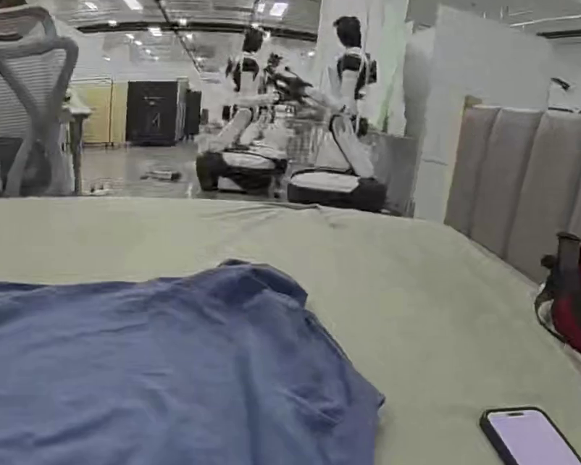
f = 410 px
In this photo, does the surface at (x=142, y=99) lie less than 20000 millimeters from the point the shot was taken from? Write 1 for yes and 0 for no.
Answer:
1
What's the distance to the surface at (x=404, y=402) from the camera position (millimetres)?
Answer:
330 millimeters
Find the depth of the surface at (x=251, y=2). Report lengths in millimetres.
Answer:
6976 millimeters
Estimate depth: the surface at (x=285, y=120). Report lengths in millimetres.
Answer:
3880 millimeters
Next, the distance between the surface at (x=285, y=120) and the surface at (x=219, y=330). Report lengths in millimetres.
Answer:
3674 millimeters
Quick one: depth of the surface at (x=243, y=405) (millimetres)?
Answer:
293 millimeters
